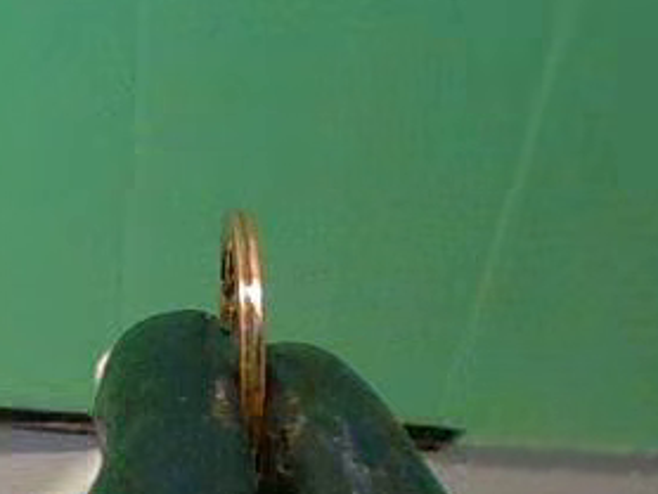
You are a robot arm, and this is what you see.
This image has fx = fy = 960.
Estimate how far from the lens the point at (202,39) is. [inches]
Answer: roughly 10.2 in
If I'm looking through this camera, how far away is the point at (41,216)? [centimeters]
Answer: roughly 28.3 cm
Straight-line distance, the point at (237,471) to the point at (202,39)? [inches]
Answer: roughly 8.2 in
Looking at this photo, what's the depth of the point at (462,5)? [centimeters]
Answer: roughly 26.7 cm
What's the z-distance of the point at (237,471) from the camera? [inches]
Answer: roughly 2.7 in
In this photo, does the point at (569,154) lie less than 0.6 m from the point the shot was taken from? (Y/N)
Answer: Y
